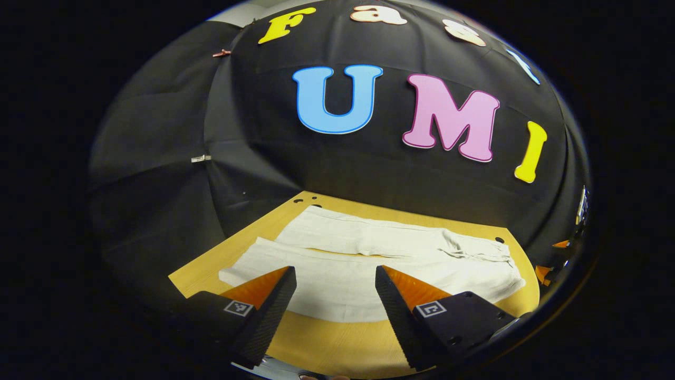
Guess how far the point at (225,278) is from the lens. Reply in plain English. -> The distance between the camera and the point at (225,278) comes out to 11 inches.
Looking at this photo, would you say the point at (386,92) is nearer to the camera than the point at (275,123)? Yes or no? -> yes
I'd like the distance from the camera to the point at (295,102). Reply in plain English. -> Relative to the camera, the point at (295,102) sits at a depth of 22 inches.
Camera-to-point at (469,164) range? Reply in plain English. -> From where the picture was taken, the point at (469,164) is about 18 inches away.
